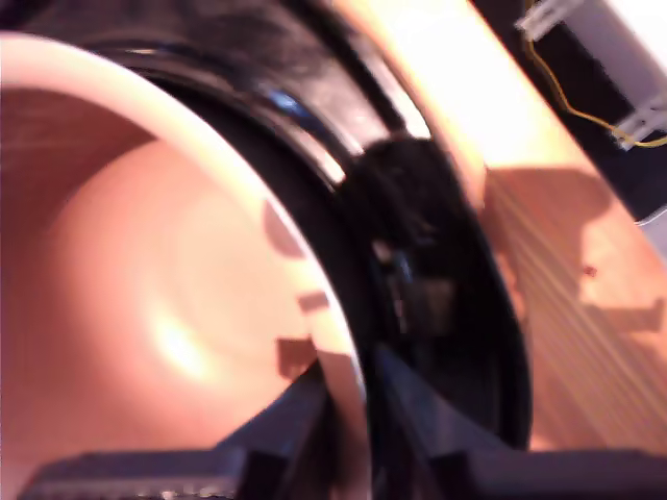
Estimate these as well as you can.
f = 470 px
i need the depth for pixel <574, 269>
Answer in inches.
About 10.5 inches.
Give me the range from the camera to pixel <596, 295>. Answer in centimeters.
About 26.6 centimeters.
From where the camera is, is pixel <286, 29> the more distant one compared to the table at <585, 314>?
No.
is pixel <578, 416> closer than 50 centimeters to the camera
Yes.
